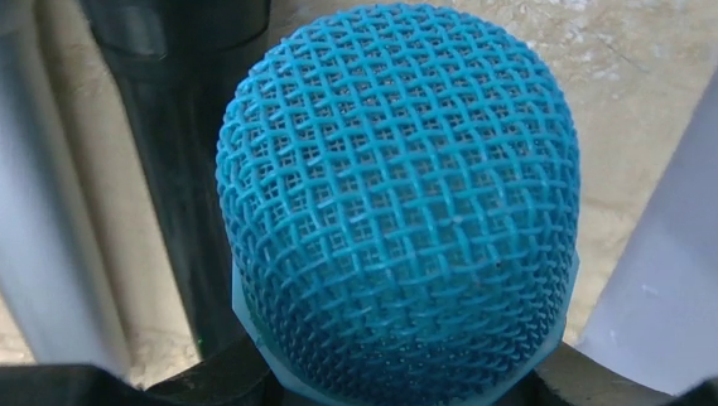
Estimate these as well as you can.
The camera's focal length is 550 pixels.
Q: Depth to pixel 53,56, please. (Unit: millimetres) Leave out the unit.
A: 173
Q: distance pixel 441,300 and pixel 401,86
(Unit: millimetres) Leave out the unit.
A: 30
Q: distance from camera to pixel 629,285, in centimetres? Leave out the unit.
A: 23.4
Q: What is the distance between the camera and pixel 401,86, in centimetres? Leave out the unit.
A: 7.6
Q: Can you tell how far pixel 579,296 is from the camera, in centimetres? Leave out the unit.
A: 22.8
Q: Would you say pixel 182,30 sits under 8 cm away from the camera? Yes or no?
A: No
